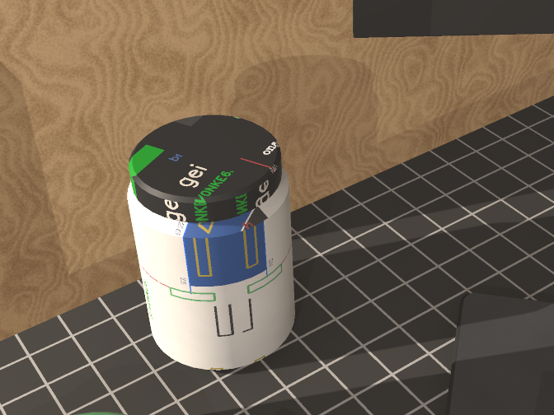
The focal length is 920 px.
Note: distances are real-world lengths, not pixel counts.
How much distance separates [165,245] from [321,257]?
0.146 meters

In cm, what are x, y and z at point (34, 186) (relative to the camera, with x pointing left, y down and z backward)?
(16.8, -1.5, -64.5)

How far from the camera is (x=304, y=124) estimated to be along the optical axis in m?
0.760

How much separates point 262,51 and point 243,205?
0.293 meters

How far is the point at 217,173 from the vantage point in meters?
0.435

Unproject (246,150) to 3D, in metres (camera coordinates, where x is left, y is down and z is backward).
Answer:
(0.015, -0.028, -0.449)

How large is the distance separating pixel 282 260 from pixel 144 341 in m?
0.100

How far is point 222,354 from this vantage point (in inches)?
18.80

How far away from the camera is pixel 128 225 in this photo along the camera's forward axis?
710 millimetres

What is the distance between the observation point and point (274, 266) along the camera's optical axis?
1.509 ft

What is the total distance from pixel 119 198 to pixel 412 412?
31.4 centimetres

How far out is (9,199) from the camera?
25.16 inches

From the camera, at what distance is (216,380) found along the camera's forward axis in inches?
19.16

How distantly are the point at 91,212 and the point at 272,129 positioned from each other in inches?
6.29

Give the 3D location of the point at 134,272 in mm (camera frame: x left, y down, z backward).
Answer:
(113, 51, -738)

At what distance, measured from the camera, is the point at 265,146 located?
45.1 centimetres

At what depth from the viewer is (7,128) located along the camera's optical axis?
61.1 cm
